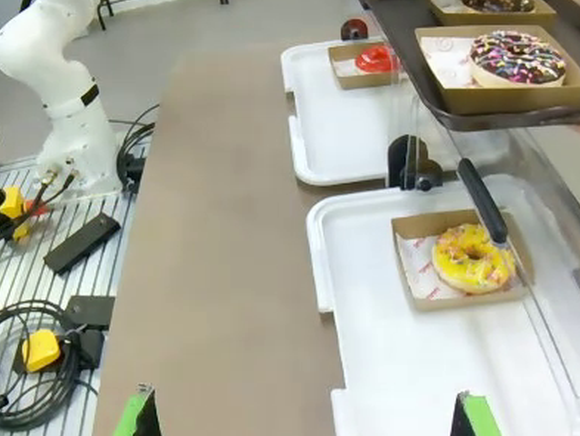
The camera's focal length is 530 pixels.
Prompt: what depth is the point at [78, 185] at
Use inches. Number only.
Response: 41.4

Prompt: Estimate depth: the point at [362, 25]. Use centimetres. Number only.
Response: 103.4

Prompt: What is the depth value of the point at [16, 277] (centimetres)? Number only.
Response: 91.7

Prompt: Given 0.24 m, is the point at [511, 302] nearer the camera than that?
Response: no

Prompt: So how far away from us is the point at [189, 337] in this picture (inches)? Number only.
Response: 23.0

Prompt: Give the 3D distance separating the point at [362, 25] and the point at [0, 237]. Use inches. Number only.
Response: 32.9

